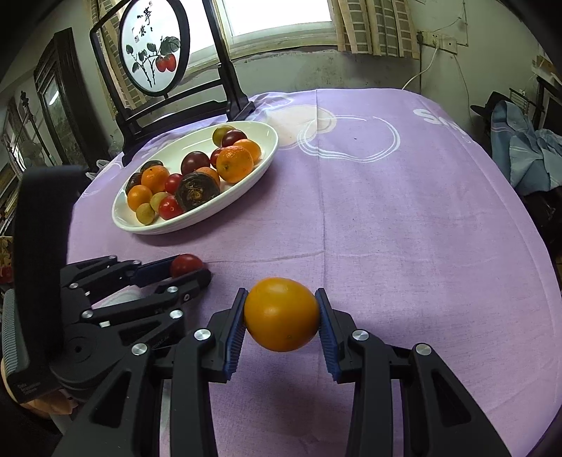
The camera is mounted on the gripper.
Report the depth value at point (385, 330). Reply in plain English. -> Approximately 122 mm.
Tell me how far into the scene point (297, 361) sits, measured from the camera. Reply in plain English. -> It's roughly 124 mm from the lens.
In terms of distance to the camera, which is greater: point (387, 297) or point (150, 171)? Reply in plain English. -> Point (150, 171) lies farther out.
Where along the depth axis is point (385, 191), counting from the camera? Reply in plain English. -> 197 mm, roughly.
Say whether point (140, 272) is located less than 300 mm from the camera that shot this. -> yep
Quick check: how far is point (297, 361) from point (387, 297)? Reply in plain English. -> Around 75 mm, point to point.
